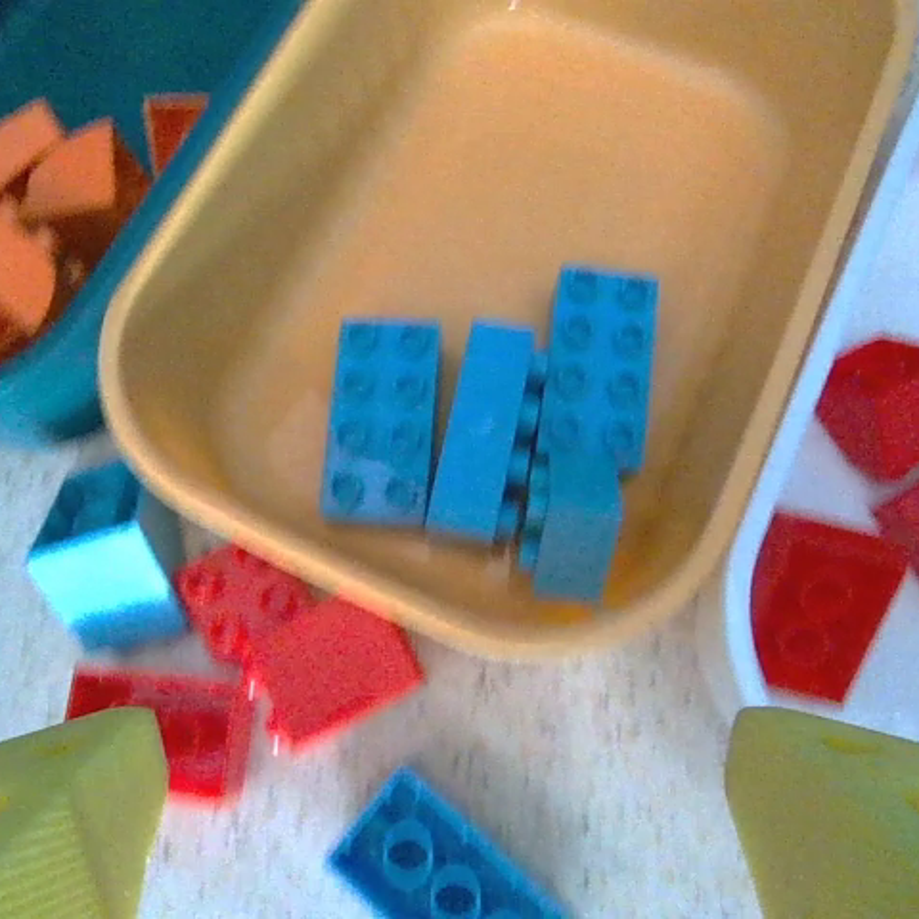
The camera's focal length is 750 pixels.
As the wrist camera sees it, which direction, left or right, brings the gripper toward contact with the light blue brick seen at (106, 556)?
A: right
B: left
B: left

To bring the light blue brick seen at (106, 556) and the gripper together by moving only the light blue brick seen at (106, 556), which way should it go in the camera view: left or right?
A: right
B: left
A: right

